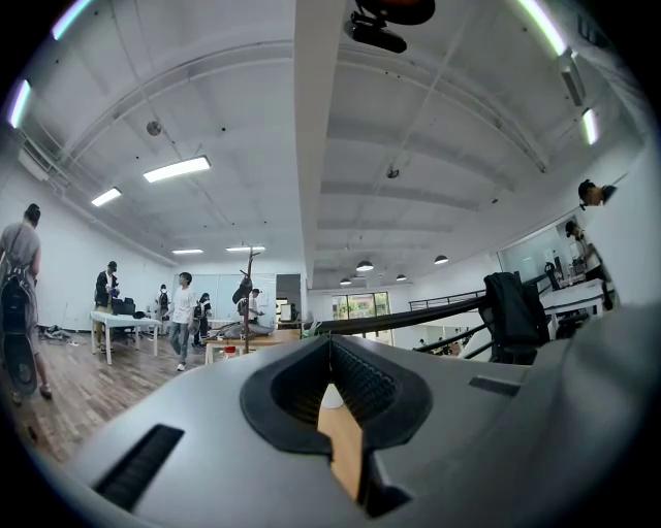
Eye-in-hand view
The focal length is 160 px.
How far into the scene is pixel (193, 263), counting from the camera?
About 5.62 metres.
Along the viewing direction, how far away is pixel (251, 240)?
About 5.93 metres.
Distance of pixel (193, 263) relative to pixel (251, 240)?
About 3.02 metres.
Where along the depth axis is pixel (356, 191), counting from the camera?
About 3.73 metres.
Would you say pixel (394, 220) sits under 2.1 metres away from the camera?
No.
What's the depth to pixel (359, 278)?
About 7.84 metres.
